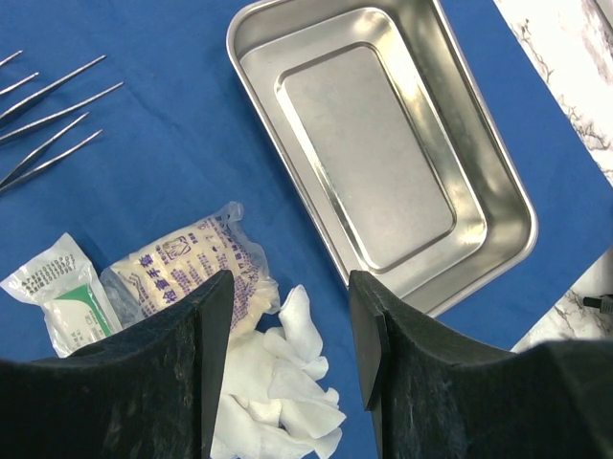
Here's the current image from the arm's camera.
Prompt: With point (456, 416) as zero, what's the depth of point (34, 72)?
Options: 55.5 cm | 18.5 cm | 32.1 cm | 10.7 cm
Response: 18.5 cm

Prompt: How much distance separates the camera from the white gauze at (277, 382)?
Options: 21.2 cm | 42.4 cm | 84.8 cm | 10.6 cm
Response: 21.2 cm

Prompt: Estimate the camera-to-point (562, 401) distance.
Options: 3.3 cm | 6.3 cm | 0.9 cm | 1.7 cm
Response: 3.3 cm

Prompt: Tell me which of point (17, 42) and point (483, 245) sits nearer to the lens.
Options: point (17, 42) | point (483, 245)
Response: point (17, 42)

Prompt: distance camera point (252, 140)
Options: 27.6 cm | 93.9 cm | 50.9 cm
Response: 27.6 cm

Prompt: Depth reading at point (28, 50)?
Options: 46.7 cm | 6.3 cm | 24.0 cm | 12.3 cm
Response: 24.0 cm

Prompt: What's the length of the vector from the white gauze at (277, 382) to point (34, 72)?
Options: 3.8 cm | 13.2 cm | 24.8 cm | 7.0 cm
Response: 24.8 cm

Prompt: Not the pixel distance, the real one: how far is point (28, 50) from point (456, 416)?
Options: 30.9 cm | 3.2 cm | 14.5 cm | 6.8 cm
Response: 30.9 cm

